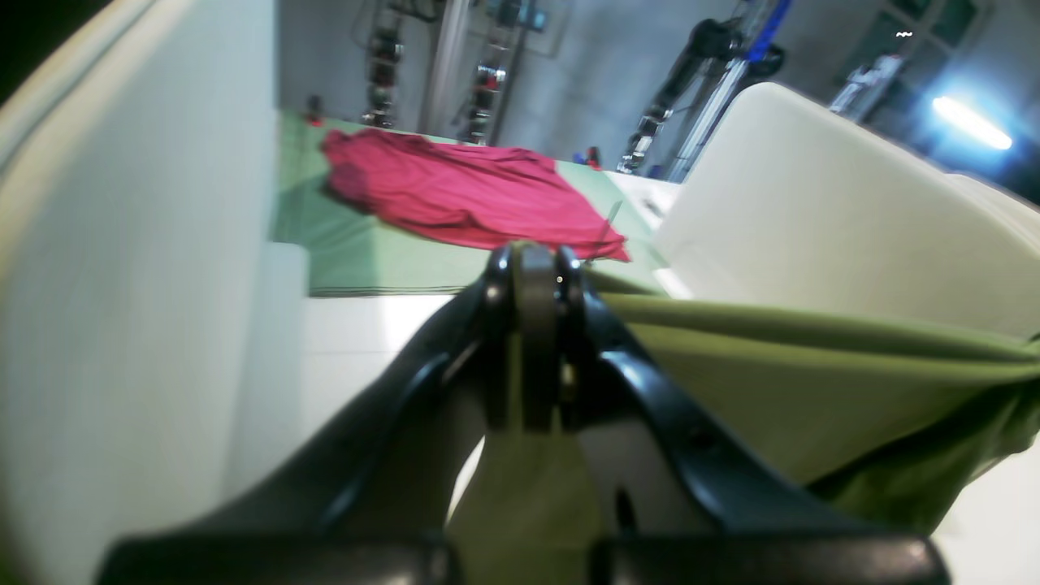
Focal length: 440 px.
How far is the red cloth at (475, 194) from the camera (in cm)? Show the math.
Physical size ≈ 66.4 cm
Edge pixels: (331, 175), (595, 211)
Size in pixels = √((595 − 331)² + (211 − 175)²) = 266 px
Depth = focal length × physical size ÷ size in pixels = 440 × 66.4 ÷ 266 = 109.8 cm
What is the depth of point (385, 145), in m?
1.107
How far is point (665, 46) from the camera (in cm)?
230.4
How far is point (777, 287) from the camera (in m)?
0.884
